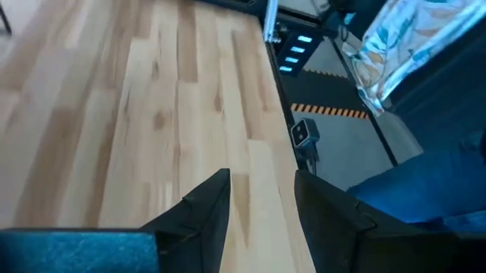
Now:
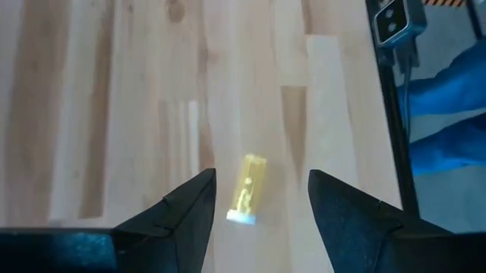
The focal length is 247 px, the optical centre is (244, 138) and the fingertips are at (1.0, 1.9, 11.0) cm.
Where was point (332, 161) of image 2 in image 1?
[269, 228]
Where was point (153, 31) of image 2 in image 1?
[142, 137]
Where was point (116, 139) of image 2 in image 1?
[108, 213]
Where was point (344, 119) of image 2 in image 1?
[276, 197]
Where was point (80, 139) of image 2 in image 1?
[78, 213]
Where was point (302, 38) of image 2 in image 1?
[245, 141]
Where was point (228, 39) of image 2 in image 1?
[194, 142]
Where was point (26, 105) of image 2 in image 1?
[38, 188]
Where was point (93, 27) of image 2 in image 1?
[100, 132]
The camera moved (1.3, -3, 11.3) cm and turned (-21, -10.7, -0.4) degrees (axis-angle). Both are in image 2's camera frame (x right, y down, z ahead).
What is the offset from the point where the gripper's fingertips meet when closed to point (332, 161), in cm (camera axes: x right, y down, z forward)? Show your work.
Same point in image 1: (269, 228)
Lens distortion: small
Corrected for the turn = (269, 228) rotated by (21, 10.7, 0.4) degrees = (314, 135)
Parallax in y = 135 - 161 = -26 px
Pixels from centre = 135 - 138 = -3 px
Depth = (focal length * move down - pixels from centre * move ahead) / parallax = (247 * (-3) - (-3) * 11.3) / (-26) = (-741 - (-33.9)) / (-26) = -707.1 / (-26) = 27.2 cm
Right of the camera = (x - centre x) * depth / focal length = (332 - 244) * 27.2 / 247 = 9.7 cm
Down from the camera = (y - centre y) * depth / focal length = (161 - 138) * 27.2 / 247 = 2.5 cm
Offset = (right, down, depth) - fingertips = (9.7, 2.5, 27.2) - (1.0, 1.9, 11.0) = (8.7, 0.6, 16.2) cm
Would the fingertips close on that exact spot? no
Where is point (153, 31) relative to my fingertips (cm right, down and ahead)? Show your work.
Same point in image 1: (142, 137)
Lens distortion: small
Corrected for the turn = (142, 137) rotated by (21, 10.7, 0.4) degrees = (188, 44)
Parallax in x = 188 - 153 = 35 px
Pixels from centre = 188 - 244 = -56 px
Depth = (focal length * move right - pixels from centre * move ahead) / parallax = (247 * 1.3 - (-56) * 11.3) / 35 = (321.1 - (-632.8)) / 35 = 953.9 / 35 = 27.3 cm
Right of the camera ≈ -10.2 cm
Down from the camera ≈ -12.0 cm
Offset = (right, down, depth) - fingertips = (-10.2, -12.0, 27.3) - (1.0, 1.9, 11.0) = (-11.2, -13.9, 16.3) cm
Would the fingertips close on that exact spot? no
